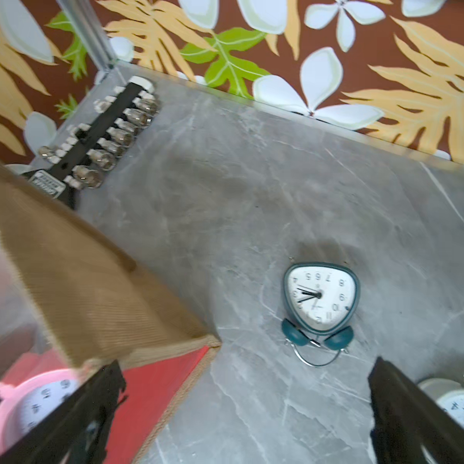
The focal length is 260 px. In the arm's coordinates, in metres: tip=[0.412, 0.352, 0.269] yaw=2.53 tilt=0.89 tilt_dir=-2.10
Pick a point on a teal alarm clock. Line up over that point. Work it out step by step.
Teal alarm clock: pixel (319, 285)
Where the gripper would land: (259, 364)
Error right in the picture ≈ 0.074 m
Error up in the picture ≈ 0.080 m
Picture right, in the arm's axes = (cos(yaw), sin(yaw)) = (cos(2.53), sin(2.53)) = (-0.819, 0.574)
Picture up, in the arm's axes = (-sin(yaw), cos(yaw)) = (-0.574, -0.819)
Move = error right × picture right + error up × picture up = 0.074 × (-0.819, 0.574) + 0.080 × (-0.574, -0.819) = (-0.107, -0.023) m
Goal = tip + move = (0.412, 0.352) + (-0.107, -0.023) = (0.305, 0.329) m
Length of the move = √((-0.107)² + (-0.023)²) = 0.109 m
Lined up before moving (within 0.02 m)? 0.109 ≥ 0.02, so no
